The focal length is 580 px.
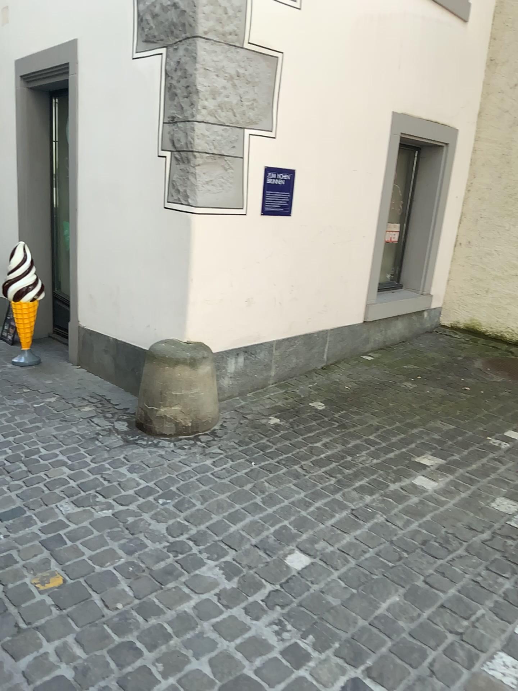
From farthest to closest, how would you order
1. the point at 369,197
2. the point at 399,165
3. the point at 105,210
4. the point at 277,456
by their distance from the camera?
the point at 399,165 → the point at 369,197 → the point at 105,210 → the point at 277,456

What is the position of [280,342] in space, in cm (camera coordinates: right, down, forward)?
(14, 0, 392)

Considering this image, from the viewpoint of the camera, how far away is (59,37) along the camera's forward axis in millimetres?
4293

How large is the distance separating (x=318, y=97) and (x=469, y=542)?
8.83ft

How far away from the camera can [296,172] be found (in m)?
3.61

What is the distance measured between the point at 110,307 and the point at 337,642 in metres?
2.81

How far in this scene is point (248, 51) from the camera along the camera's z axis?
10.2 feet

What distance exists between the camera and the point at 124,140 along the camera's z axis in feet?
11.7

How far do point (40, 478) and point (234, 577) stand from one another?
45.5 inches

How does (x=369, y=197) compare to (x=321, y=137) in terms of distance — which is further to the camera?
(x=369, y=197)

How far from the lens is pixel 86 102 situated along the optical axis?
12.9ft

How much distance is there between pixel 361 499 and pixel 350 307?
2101mm

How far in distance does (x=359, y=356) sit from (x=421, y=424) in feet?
4.18

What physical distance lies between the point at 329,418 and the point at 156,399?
3.39 feet

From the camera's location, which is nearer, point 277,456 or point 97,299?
point 277,456

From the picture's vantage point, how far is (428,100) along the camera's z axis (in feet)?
15.1

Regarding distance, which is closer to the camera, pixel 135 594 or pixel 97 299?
pixel 135 594

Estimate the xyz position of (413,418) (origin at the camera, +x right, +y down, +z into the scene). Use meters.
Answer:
(0.92, 0.45, 3.48)

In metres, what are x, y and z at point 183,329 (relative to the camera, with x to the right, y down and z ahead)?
(-0.44, -0.08, 3.29)

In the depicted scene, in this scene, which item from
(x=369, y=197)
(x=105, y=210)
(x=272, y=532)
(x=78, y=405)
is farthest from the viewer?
(x=369, y=197)

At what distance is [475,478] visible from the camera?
2.77 metres

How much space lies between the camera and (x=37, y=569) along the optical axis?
2.04 meters

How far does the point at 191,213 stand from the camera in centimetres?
312
